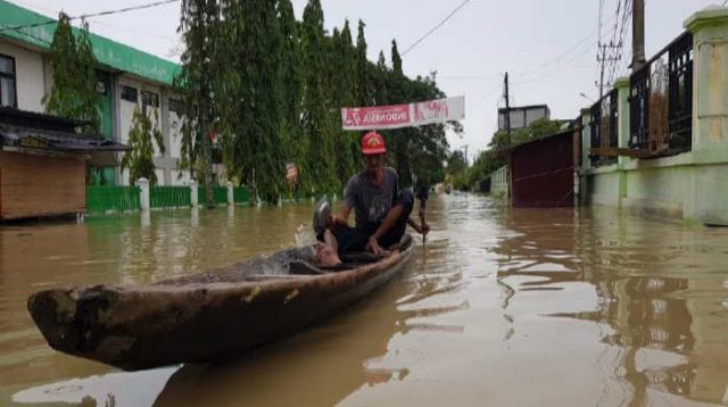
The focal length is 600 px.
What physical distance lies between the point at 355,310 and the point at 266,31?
18043 mm

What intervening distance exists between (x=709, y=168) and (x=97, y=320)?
9.99 metres

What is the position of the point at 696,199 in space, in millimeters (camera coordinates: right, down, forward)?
(5496, -66, 9898)

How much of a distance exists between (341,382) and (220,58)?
17.8 meters

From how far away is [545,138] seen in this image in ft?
61.5

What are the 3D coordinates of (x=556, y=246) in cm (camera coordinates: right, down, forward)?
(258, 57, 801)

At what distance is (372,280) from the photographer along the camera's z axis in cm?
422

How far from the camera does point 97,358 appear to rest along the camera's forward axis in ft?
7.25

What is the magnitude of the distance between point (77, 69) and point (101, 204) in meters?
4.23

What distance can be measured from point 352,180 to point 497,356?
2834 millimetres

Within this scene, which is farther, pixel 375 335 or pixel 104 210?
pixel 104 210

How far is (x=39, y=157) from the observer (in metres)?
14.6

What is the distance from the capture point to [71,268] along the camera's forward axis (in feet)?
21.6

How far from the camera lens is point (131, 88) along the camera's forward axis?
26.0 metres

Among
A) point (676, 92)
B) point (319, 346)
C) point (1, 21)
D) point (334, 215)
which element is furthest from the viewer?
point (1, 21)

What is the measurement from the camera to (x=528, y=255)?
7113 mm

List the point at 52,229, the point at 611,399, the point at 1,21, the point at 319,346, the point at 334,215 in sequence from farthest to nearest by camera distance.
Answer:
1. the point at 1,21
2. the point at 52,229
3. the point at 334,215
4. the point at 319,346
5. the point at 611,399

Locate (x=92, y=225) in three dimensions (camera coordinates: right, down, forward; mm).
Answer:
(-6440, 527, 14227)

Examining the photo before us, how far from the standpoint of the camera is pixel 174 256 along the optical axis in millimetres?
7605

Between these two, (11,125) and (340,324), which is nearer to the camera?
(340,324)

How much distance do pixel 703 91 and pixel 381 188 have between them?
6658 millimetres

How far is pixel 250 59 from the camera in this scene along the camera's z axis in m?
20.1

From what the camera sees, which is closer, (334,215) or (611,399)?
(611,399)
